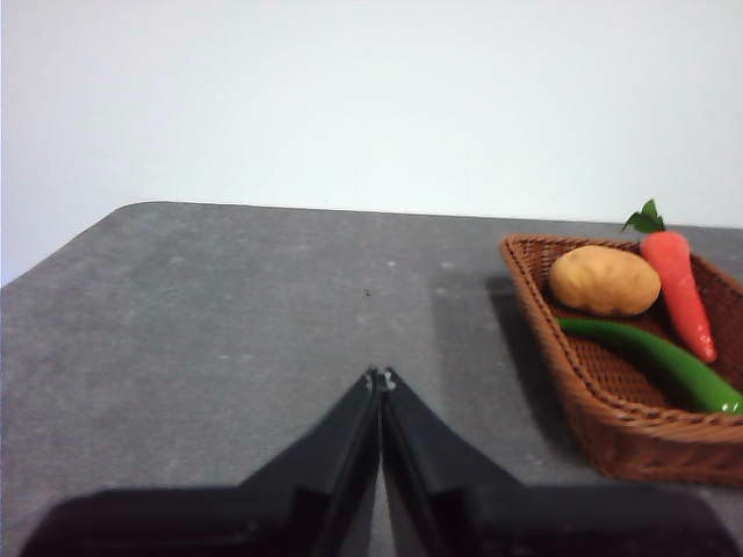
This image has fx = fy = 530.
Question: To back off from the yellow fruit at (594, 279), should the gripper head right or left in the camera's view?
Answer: Left.

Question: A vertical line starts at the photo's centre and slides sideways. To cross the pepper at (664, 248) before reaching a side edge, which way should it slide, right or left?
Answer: Right.

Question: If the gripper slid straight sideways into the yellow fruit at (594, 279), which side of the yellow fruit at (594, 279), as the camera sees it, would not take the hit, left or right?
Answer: Right.

